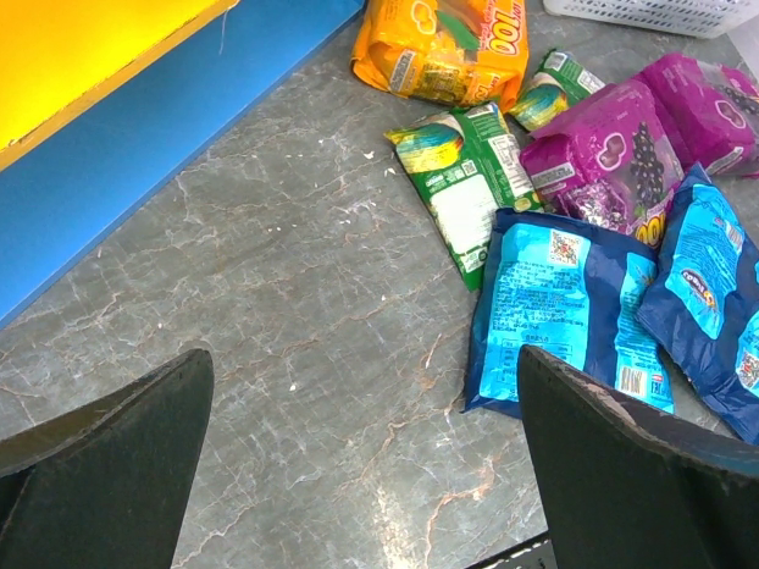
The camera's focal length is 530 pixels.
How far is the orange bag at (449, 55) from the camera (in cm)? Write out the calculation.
Real size ≈ 16.9 cm
Opposite edges: (353, 55), (527, 55)
Size in pixels = 527 - 353 = 174 px
Distance = focal length × real size / size in pixels = 530 × 16.9 / 174 = 51.5 cm
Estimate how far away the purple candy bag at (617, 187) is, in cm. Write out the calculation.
Real size ≈ 14.3 cm
Opposite edges: (574, 107), (648, 243)
Size in pixels = √((648 - 574)² + (243 - 107)²) = 155 px
Distance = focal length × real size / size in pixels = 530 × 14.3 / 155 = 48.9 cm
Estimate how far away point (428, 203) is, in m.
0.47
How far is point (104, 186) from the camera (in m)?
0.40
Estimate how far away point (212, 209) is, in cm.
42.7
